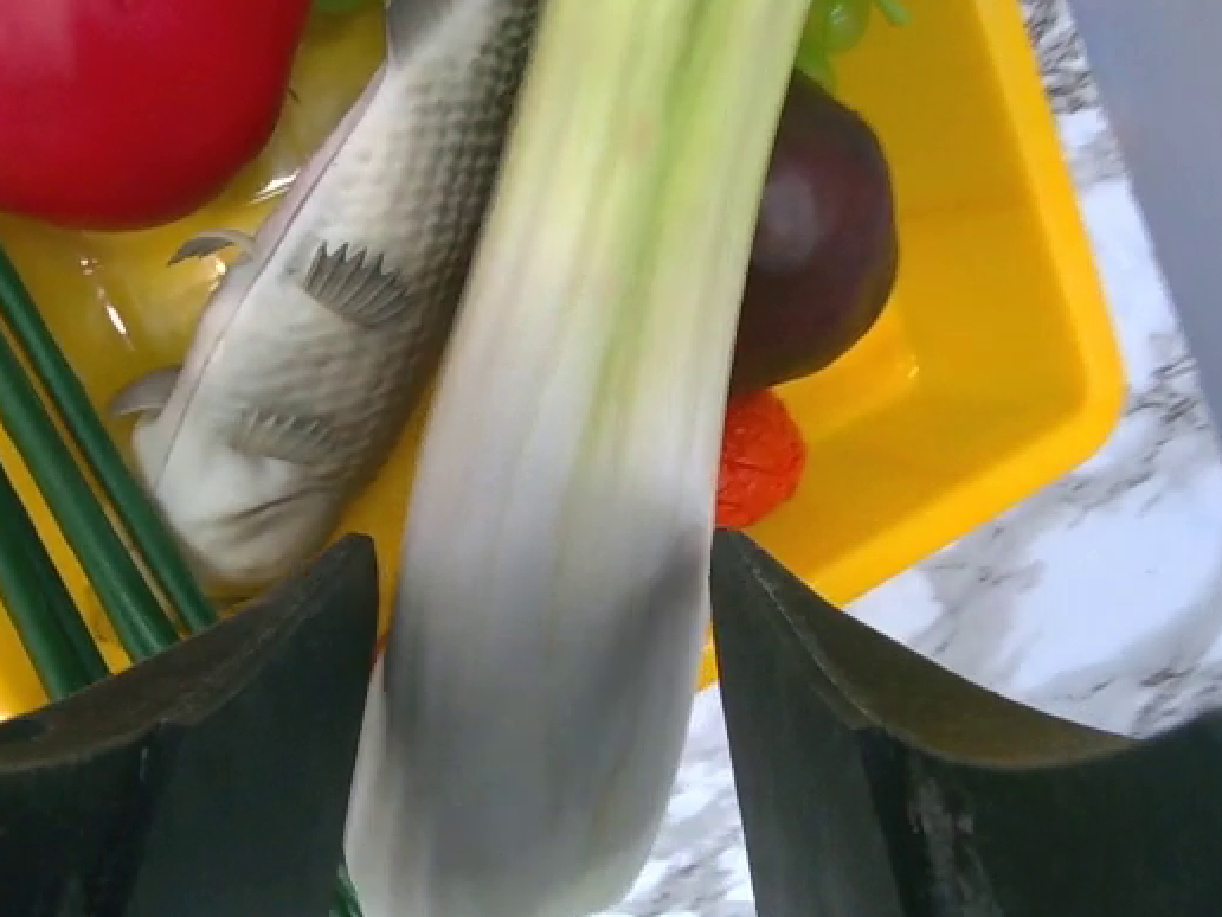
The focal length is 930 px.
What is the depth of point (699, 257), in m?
0.13
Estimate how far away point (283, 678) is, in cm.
9.8
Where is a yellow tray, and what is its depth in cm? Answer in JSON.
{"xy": [983, 385], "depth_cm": 24.3}
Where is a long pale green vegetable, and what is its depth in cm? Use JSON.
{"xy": [531, 693], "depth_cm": 13.0}
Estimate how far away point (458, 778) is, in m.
0.13
